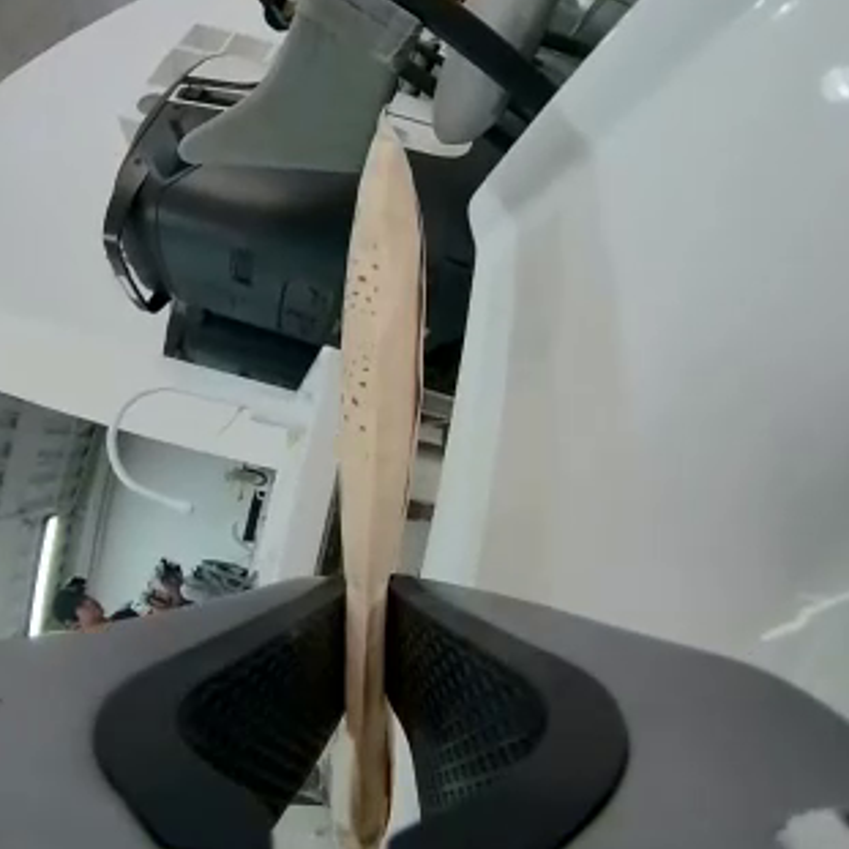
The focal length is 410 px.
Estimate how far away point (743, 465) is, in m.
0.057
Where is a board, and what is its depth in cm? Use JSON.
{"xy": [383, 323], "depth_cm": 11.0}
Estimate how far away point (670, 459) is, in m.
0.072
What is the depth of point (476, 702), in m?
0.071
